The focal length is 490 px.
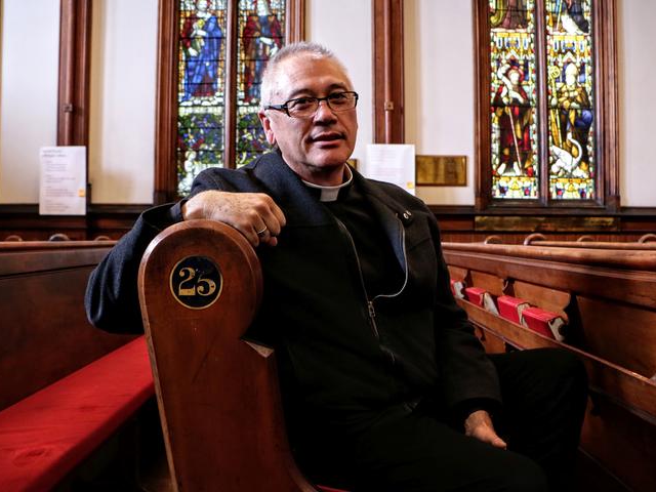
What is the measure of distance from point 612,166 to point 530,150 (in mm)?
988

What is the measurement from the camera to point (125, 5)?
19.8 ft

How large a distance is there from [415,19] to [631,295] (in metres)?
5.80

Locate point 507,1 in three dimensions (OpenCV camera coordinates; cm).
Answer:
(233, -318, 647)

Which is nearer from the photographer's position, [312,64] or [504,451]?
[504,451]

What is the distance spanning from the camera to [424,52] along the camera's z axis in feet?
20.1

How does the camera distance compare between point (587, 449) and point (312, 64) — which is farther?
point (587, 449)

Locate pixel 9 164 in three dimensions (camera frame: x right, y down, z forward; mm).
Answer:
(-3945, -1010, 5996)

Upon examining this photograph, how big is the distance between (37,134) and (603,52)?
23.5 ft

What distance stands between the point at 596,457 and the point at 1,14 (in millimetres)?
7499

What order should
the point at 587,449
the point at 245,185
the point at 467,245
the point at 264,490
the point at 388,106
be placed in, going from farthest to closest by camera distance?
1. the point at 388,106
2. the point at 467,245
3. the point at 587,449
4. the point at 245,185
5. the point at 264,490

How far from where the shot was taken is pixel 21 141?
19.7 feet

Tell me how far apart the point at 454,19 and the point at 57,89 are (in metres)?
4.98

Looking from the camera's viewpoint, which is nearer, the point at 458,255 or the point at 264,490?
the point at 264,490

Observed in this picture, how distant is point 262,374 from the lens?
30.5 inches

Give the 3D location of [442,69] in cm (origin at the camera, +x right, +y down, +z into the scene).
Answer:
(141, -219, 615)

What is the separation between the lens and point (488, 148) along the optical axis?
6.21 meters

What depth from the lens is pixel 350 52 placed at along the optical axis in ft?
19.9

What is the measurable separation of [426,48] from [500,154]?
1626 millimetres

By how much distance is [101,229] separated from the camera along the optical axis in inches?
235

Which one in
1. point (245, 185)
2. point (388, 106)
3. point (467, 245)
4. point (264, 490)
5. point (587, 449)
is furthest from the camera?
point (388, 106)

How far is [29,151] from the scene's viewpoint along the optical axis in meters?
6.00

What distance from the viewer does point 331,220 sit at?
1.07 metres
